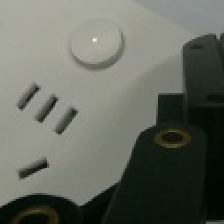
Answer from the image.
- distance between the strip seen at (2, 104) and the surface at (53, 192): 3 cm
- true distance the surface at (98, 16) to the surface at (78, 77): 2 cm
- the surface at (104, 158) ↔ the surface at (82, 201) distance: 1 cm
- camera depth of the strip seen at (2, 104): 12 cm
- camera range to the surface at (192, 123): 8 cm
- larger camera distance the surface at (201, 71) or the surface at (78, 77): the surface at (78, 77)
- the surface at (53, 192) depth value: 11 cm
- camera depth of the surface at (98, 16): 12 cm
